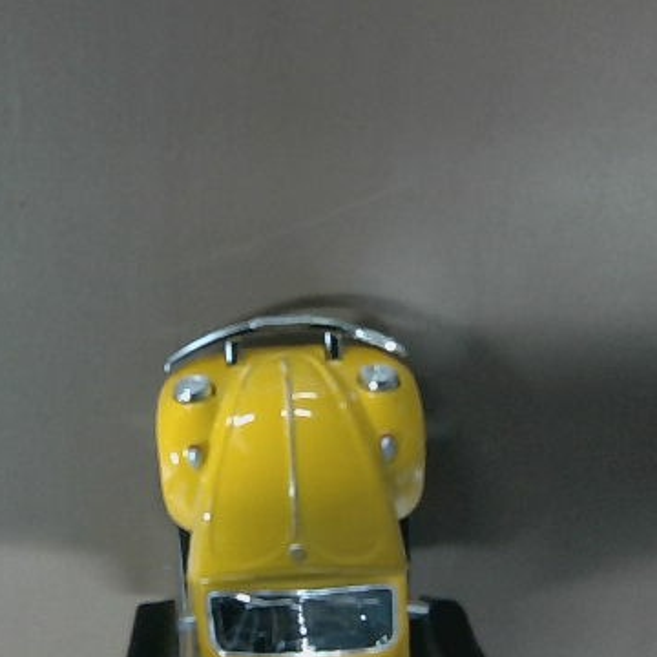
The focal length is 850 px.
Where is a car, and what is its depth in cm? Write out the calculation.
Position in the image: (294, 515)
Endpoints: (183, 552), (407, 552)
Size in the image = 407 − 183 = 224 px
True size ≈ 3.6 cm
Distance = focal length × true size / size in the image = 850 × 3.6 / 224 = 13.7 cm
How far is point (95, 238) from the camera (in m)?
0.16
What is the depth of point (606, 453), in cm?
17.1
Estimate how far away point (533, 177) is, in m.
0.16
